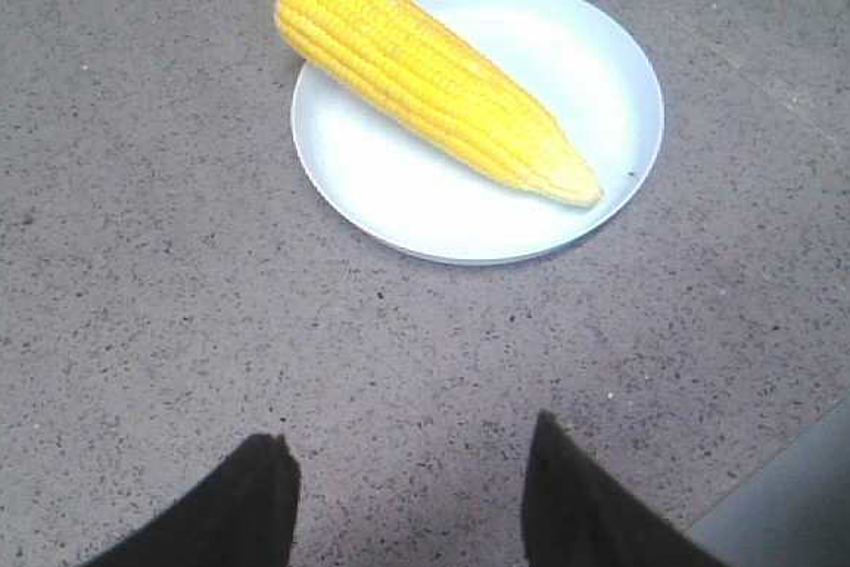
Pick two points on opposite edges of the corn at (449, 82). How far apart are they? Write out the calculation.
Physical size ≈ 4.6 cm
Edge pixels: (414, 133), (473, 49)
Apparent size = sqrt((473 - 414)^2 + (133 - 49)^2) = 103 px
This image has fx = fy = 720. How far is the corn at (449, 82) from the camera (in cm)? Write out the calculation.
Depth = focal length * physical size / apparent size = 720 * 4.6 / 103 = 32.2 cm
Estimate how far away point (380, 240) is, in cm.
32.8
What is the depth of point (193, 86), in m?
0.401
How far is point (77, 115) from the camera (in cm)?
39.4
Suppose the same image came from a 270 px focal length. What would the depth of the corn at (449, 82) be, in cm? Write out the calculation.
Depth = focal length * physical size / apparent size = 270 * 4.6 / 103 = 12.1 cm
